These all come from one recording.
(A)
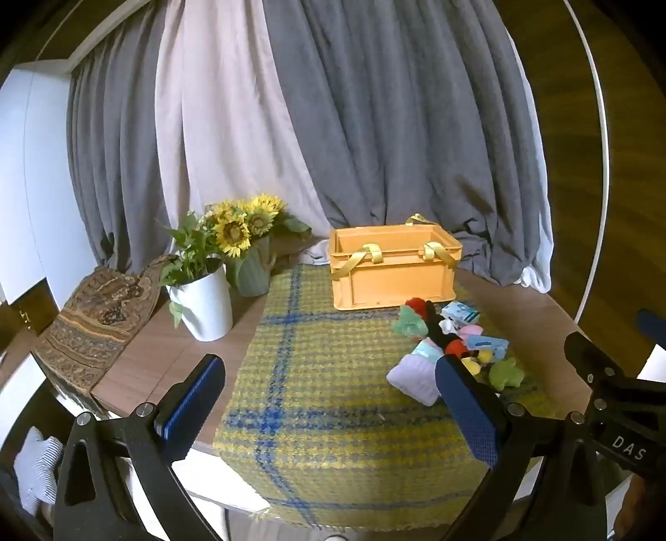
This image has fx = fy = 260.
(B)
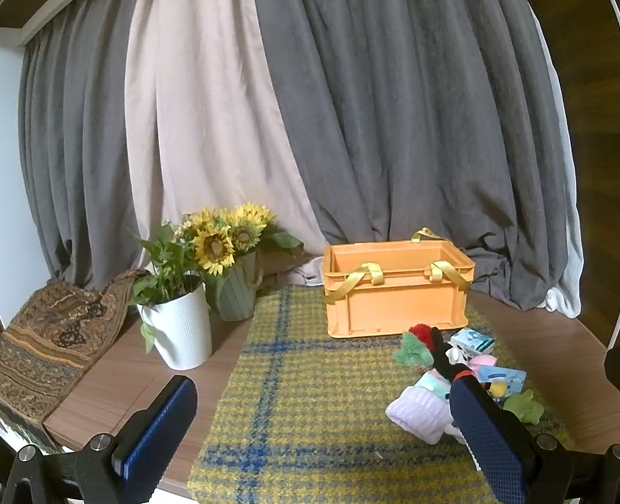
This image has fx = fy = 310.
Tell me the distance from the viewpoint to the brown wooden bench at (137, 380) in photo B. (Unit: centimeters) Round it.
53 cm
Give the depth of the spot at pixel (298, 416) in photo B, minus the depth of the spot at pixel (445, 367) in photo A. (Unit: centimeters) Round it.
31 cm
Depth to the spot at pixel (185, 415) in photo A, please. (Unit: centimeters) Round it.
7 cm
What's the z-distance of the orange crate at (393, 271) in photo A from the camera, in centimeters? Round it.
54 cm
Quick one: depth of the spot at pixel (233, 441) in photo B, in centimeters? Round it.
37 cm
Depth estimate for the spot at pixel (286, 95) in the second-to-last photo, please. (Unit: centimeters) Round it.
62 cm
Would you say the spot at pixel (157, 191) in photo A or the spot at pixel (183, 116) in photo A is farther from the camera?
The spot at pixel (157, 191) in photo A
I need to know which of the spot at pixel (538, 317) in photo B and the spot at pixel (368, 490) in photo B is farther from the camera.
The spot at pixel (538, 317) in photo B
